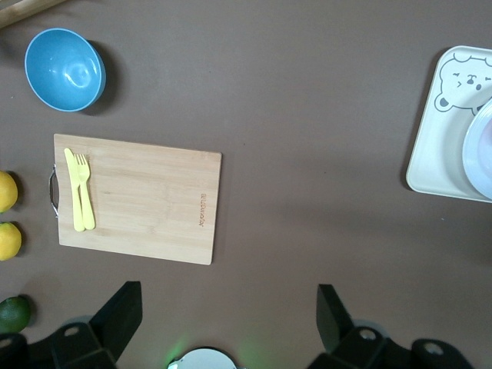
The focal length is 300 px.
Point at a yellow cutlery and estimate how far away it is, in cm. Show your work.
Position in the image: (79, 227)
Edge pixels: (69, 149), (80, 231)
Size in the image = sqrt((80 - 69)^2 + (231 - 149)^2) = 83 px
True size: about 16.9 cm
Depth = focal length * true size / size in the image = 300 * 16.9 / 83 = 61.1 cm
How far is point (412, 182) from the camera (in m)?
0.575
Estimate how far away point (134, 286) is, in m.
0.143
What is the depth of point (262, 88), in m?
0.553
